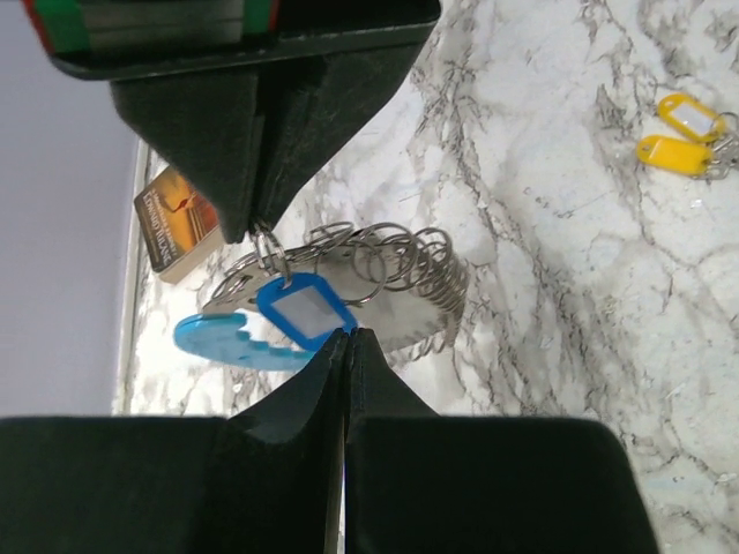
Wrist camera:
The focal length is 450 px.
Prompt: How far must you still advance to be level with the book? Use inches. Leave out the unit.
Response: 10.8

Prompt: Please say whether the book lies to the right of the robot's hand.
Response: No.

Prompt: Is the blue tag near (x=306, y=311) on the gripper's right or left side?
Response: left

